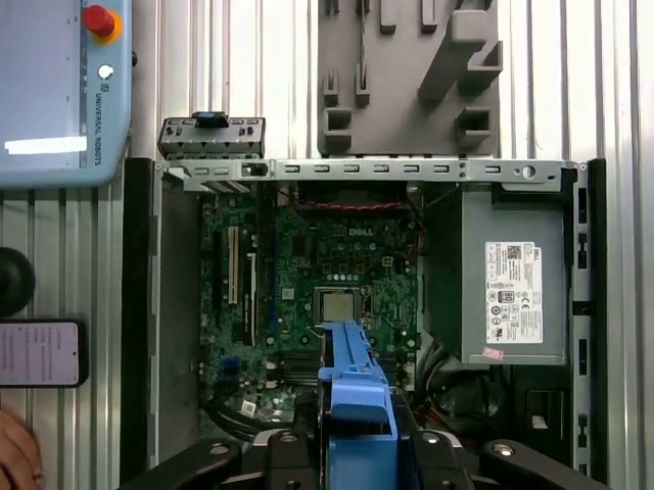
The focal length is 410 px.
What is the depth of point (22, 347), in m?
0.47
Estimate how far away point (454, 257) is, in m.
0.33
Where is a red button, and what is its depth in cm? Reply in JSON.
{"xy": [96, 19], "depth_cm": 42.2}
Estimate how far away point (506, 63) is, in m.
0.47
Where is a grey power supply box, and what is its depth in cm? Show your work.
Pixel: (496, 295)
Edges: (495, 360), (499, 202)
Size in the image = √((499 - 495)² + (360 - 202)²) = 158 px
Physical size ≈ 12.1 cm
Distance = focal length · physical size / size in the image = 410 · 12.1 / 158 = 31.4 cm
